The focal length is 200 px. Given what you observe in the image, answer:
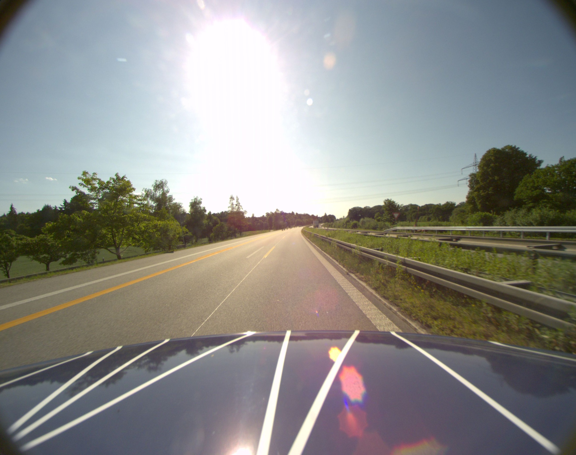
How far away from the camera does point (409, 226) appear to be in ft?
104

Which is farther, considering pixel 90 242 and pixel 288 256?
pixel 90 242

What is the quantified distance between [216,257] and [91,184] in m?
10.4

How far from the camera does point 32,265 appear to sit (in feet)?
129

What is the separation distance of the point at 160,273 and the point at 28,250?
28248mm

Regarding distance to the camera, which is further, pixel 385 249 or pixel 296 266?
pixel 296 266

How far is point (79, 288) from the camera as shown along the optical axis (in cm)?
596

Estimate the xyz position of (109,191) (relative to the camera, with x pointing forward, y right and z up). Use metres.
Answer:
(14.02, -12.47, 2.66)

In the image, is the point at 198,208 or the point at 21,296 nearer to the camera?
the point at 21,296

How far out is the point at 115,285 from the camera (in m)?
6.23

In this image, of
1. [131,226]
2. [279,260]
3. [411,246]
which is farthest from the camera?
[131,226]

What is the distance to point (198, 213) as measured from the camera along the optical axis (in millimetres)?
61942

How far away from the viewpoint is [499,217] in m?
17.7

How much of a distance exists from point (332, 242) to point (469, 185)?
86.1 metres

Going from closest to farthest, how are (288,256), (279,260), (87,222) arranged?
1. (279,260)
2. (288,256)
3. (87,222)

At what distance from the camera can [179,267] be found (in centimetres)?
884

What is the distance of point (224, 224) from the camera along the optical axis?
37.7 m

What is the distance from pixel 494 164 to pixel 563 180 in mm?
22194

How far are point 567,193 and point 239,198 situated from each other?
7567 centimetres

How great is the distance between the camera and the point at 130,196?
15425 mm

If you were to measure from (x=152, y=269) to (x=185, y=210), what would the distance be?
51.3 m

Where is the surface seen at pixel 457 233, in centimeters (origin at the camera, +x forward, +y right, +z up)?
(2157, 1796, -38)

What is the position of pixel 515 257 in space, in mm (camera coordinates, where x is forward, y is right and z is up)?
(3724, 4159, -512)
